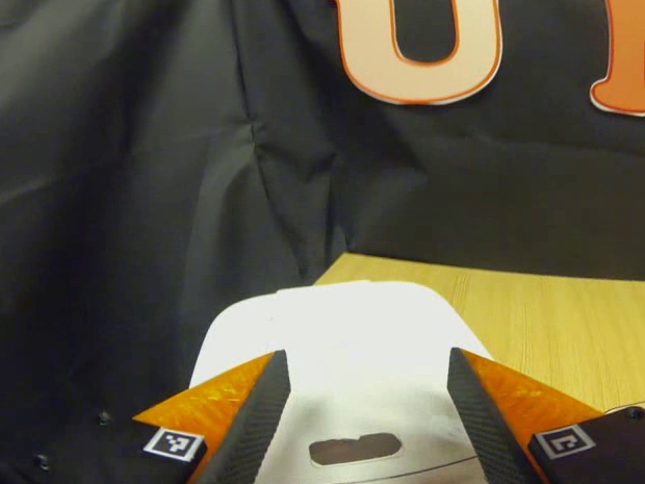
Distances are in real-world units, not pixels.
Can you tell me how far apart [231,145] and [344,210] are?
331 mm

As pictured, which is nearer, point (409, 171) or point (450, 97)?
point (450, 97)

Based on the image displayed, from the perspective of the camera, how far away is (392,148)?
23.94 inches

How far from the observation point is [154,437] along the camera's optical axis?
75 millimetres

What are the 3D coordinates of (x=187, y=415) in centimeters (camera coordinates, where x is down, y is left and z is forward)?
(7.0, 5.0, 9.6)

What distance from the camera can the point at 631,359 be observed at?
1.043 ft

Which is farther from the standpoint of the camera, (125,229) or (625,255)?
(125,229)

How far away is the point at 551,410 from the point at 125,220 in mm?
721

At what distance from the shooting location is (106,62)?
47.8 cm

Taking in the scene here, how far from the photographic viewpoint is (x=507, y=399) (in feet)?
0.32

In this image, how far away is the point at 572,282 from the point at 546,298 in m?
0.09

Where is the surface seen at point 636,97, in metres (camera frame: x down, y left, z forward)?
(-0.242, -0.463, 0.282)

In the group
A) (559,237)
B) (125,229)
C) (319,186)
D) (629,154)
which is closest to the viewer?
(629,154)

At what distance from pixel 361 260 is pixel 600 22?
0.75 meters

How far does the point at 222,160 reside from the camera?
2.417 ft

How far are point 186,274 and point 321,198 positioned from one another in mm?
388

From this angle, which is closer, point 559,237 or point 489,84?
point 489,84

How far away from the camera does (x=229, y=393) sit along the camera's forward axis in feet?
0.38

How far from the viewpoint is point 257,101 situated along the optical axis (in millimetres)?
730

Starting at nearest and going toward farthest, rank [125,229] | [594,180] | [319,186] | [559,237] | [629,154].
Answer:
[629,154]
[594,180]
[559,237]
[125,229]
[319,186]

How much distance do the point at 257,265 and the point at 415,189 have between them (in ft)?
1.42

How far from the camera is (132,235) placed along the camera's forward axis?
62.0 centimetres

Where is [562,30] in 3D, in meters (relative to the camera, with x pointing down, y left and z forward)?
(-0.356, -0.346, 0.299)
